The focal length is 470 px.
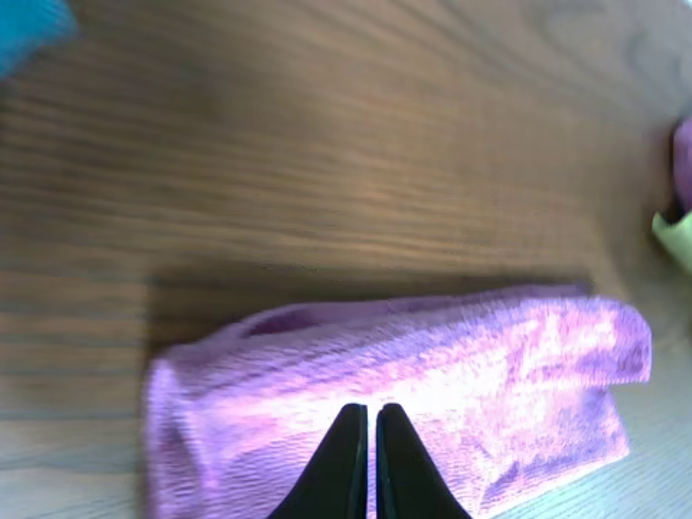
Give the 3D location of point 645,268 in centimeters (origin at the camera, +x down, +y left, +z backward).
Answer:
(0.8, -25.5, -38.4)

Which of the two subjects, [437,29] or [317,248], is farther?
[437,29]

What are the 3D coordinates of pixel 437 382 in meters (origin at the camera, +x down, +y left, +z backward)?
(0.056, -0.042, -0.211)

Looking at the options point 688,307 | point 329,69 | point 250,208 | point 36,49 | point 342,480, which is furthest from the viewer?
point 688,307

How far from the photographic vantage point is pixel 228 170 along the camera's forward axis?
19.0 centimetres

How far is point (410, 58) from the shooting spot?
0.807 ft

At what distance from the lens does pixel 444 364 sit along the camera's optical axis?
0.20 m

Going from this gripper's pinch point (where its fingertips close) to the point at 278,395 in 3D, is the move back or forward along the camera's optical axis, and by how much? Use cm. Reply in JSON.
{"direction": "forward", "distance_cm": 6.3}

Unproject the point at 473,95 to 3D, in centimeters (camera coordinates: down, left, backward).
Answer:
(-9.7, -7.5, -27.3)

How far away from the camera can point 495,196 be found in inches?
10.99

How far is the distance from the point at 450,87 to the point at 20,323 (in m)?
0.23

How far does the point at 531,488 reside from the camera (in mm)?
250

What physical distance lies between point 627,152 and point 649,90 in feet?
0.25

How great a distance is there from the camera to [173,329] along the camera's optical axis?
0.578 feet

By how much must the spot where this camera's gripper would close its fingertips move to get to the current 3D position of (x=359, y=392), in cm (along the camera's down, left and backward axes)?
(1.8, -0.2, -8.6)

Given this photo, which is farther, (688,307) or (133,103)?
(688,307)

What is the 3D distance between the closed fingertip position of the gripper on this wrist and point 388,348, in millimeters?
88

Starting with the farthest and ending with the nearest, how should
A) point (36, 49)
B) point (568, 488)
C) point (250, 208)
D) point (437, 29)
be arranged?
1. point (568, 488)
2. point (437, 29)
3. point (250, 208)
4. point (36, 49)

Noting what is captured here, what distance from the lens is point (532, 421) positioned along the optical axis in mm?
264

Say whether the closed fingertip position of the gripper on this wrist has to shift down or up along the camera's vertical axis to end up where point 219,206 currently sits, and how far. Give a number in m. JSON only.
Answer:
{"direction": "up", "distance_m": 0.055}

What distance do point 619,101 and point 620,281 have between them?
5.82 inches

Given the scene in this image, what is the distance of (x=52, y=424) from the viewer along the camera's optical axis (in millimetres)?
155

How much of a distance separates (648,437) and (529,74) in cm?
31.2

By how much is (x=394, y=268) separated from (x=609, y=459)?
0.20 meters

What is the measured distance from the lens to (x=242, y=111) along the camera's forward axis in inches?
7.63

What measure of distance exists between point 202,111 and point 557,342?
0.718ft

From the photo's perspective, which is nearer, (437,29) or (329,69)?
(329,69)
